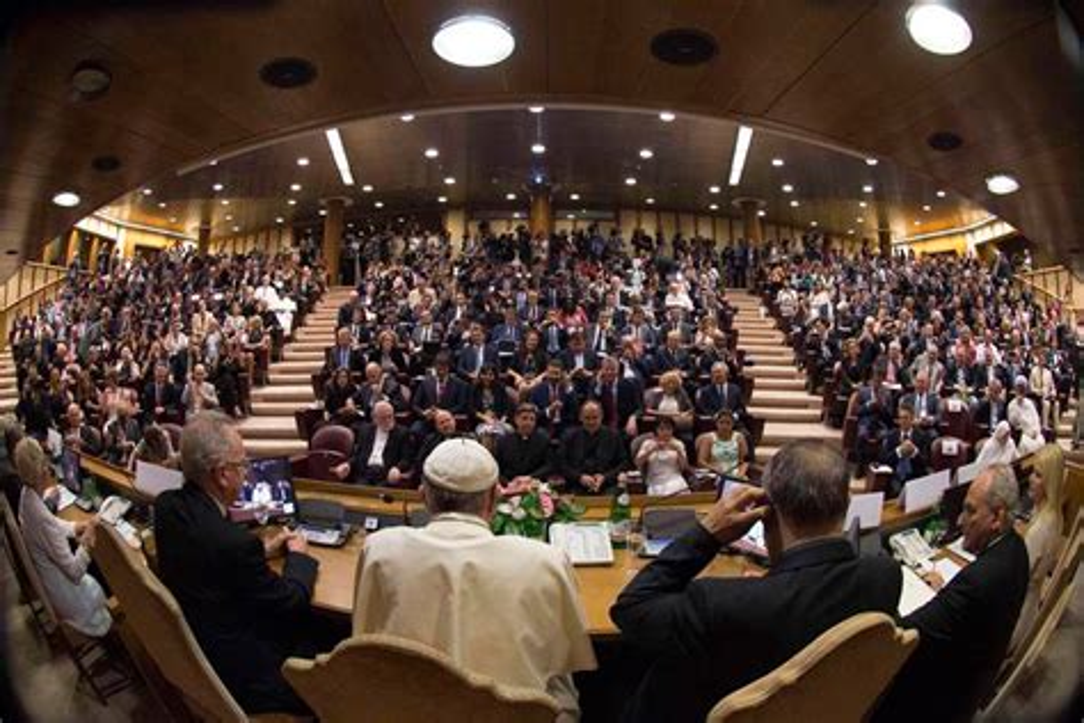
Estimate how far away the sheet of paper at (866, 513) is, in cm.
214.5
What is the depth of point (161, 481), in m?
2.381
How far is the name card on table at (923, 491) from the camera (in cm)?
252.1
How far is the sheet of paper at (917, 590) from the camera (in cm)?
189.5
